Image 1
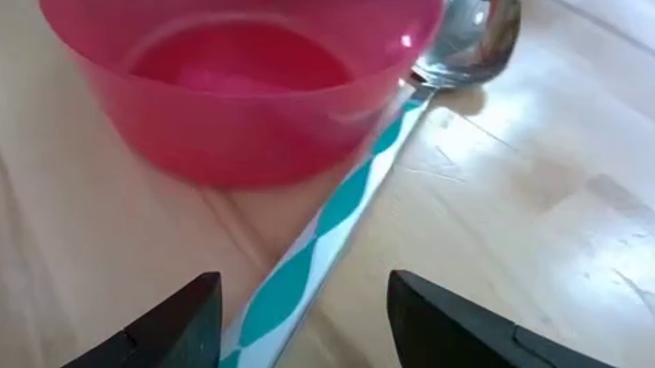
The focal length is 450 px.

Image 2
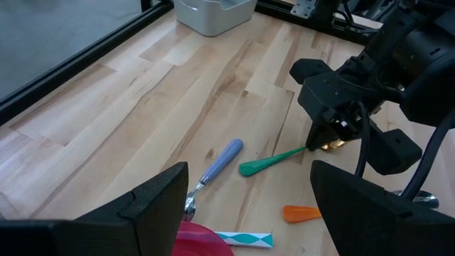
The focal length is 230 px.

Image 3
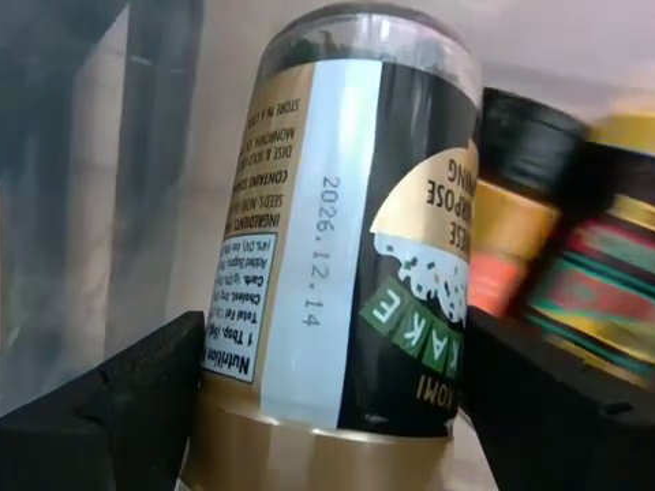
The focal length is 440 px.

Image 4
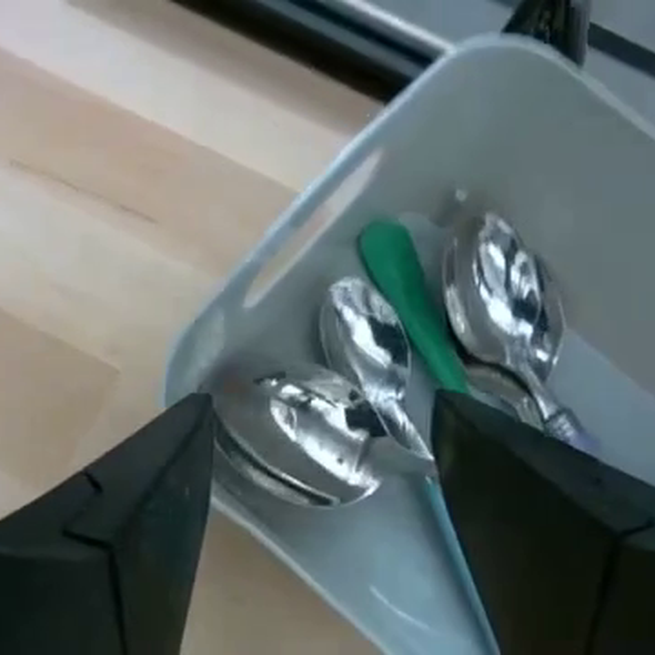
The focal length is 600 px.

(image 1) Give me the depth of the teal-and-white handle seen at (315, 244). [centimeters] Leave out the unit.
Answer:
12.5
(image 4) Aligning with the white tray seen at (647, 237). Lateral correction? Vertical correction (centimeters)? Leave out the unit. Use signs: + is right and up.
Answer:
10.1, 1.8
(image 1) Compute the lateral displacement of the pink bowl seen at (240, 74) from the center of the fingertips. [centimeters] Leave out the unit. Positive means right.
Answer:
-2.3
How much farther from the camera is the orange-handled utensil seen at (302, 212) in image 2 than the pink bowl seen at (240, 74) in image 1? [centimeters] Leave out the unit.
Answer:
11.8
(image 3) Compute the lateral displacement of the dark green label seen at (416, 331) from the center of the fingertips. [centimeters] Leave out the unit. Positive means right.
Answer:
1.4
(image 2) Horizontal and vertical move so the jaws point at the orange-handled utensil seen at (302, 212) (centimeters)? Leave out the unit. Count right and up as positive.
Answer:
8.1, -14.0
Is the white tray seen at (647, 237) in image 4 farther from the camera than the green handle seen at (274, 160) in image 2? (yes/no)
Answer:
No.
